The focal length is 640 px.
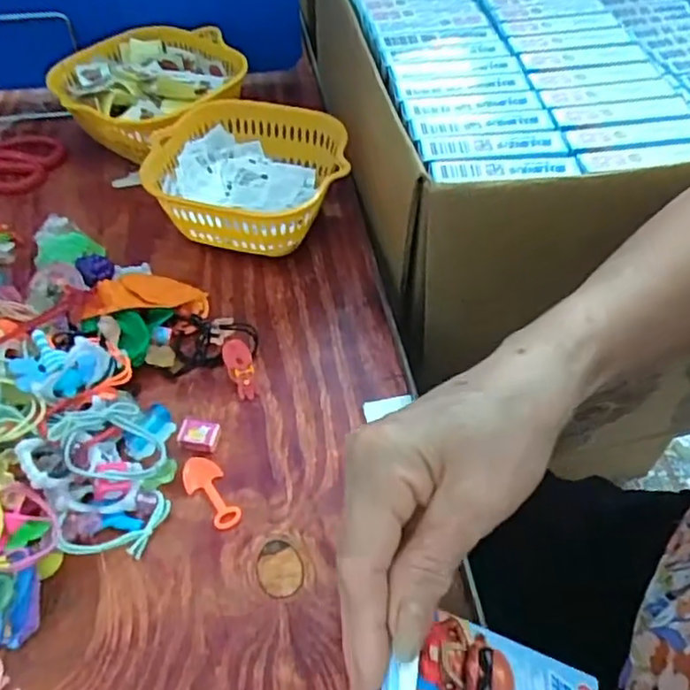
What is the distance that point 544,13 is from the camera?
49.6 cm

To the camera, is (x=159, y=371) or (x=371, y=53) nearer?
(x=159, y=371)

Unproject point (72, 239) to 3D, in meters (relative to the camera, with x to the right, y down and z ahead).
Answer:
(-0.203, -0.079, 0.478)

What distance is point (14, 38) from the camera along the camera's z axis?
0.595 m

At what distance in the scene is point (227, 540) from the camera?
1.136 ft

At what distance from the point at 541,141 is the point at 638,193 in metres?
0.068

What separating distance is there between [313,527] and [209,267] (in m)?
0.222

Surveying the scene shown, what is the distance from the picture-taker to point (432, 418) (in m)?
0.237

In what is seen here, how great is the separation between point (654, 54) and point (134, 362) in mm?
543

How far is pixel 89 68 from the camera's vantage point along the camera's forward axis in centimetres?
56.8

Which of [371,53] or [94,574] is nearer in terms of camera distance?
[94,574]

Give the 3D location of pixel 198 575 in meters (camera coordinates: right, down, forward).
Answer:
(-0.076, 0.120, 0.334)

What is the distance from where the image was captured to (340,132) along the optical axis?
49.6 cm

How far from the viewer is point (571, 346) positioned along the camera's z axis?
0.264 m

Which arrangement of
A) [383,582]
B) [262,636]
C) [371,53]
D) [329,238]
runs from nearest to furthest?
[383,582]
[262,636]
[371,53]
[329,238]

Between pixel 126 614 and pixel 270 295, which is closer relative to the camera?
pixel 126 614

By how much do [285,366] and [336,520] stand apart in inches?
4.44

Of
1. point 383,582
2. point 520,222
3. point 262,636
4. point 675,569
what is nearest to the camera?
point 383,582

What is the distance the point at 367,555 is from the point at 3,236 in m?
0.420

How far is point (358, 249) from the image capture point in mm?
509

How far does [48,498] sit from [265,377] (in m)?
0.144

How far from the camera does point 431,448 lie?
0.230 metres

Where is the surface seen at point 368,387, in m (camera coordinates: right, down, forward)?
(0.015, 0.028, 0.414)
